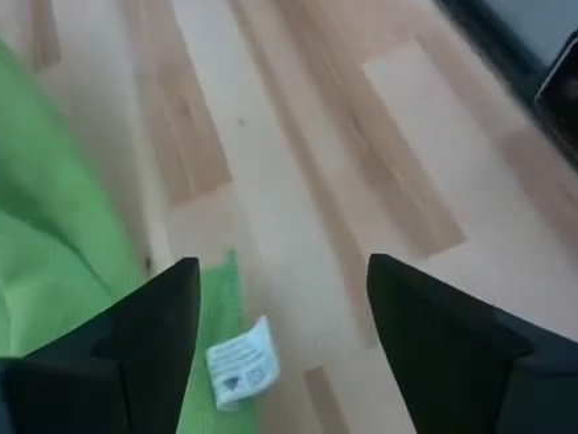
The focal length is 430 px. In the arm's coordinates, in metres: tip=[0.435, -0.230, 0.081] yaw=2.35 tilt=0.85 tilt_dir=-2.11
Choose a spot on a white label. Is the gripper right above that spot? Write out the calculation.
White label: pixel (241, 363)
Spot straight below the gripper: (321, 331)
Offset right in the picture ≈ -0.021 m
Offset up in the picture ≈ -0.017 m
Picture right, in the arm's axes = (cos(yaw), sin(yaw)) = (cos(2.35), sin(2.35)) = (-0.703, 0.711)
Picture up, in the arm's axes = (-sin(yaw), cos(yaw)) = (-0.711, -0.703)
Move = offset right × picture right + offset up × picture up = -0.021 × (-0.703, 0.711) + (-0.017) × (-0.711, -0.703) = (0.027, -0.003) m
New position = tip + move = (0.435, -0.230) + (0.027, -0.003) = (0.462, -0.233) m
Length of the move = √(0.027² + (-0.003)²) = 0.027 m
Lined up (within 0.02 m)? 0.027 ≥ 0.02, so no
